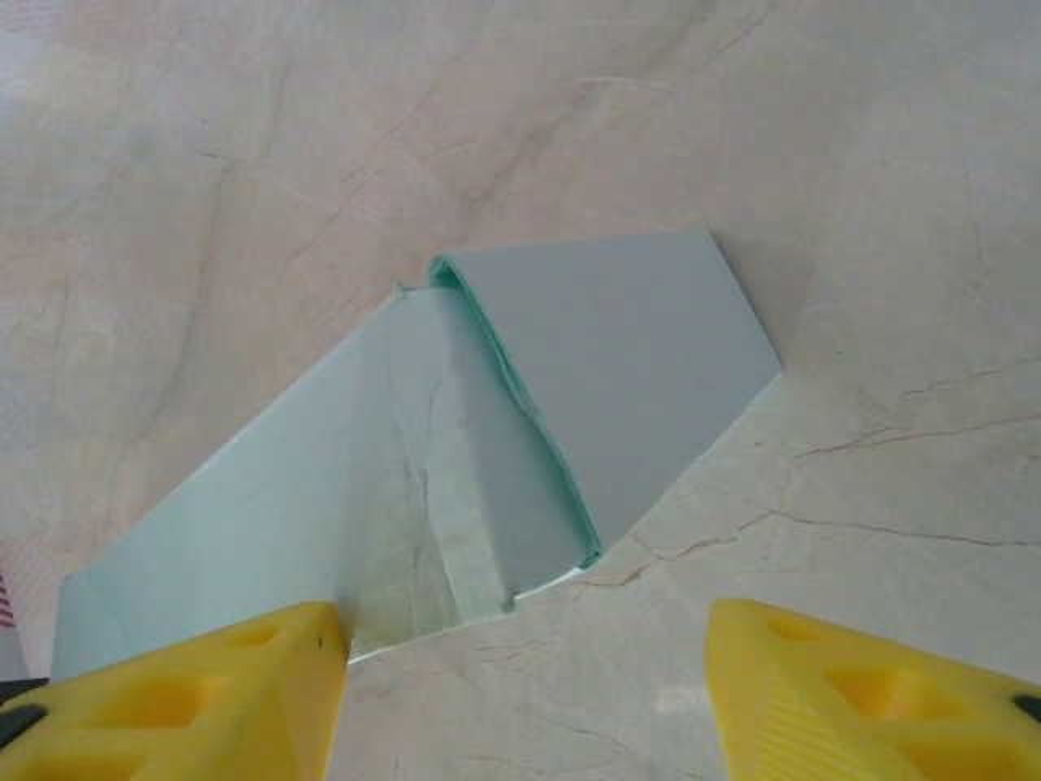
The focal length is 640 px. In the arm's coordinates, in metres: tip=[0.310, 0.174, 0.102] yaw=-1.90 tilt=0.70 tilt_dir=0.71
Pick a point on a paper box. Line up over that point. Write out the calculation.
Paper box: pixel (488, 456)
Spot straight below the gripper: (728, 490)
Gap right in the picture ~ 0.001 m
Gap up in the picture ~ 0.028 m
Picture right, in the arm's axes = (cos(yaw), sin(yaw)) = (cos(-1.90), sin(-1.90)) = (-0.323, -0.946)
Picture up, in the arm's axes = (-sin(yaw), cos(yaw)) = (0.946, -0.323)
Move = gap right * picture right + gap up * picture up = 0.001 * (-0.323, -0.946) + 0.028 * (0.946, -0.323) = (0.026, -0.010) m
Target = tip + move = (0.310, 0.174) + (0.026, -0.010) = (0.336, 0.164) m
Length of the move = sqrt(0.026**2 + (-0.010)**2) = 0.028 m
Lined up already (within 0.02 m)? 0.028 >= 0.02, so no
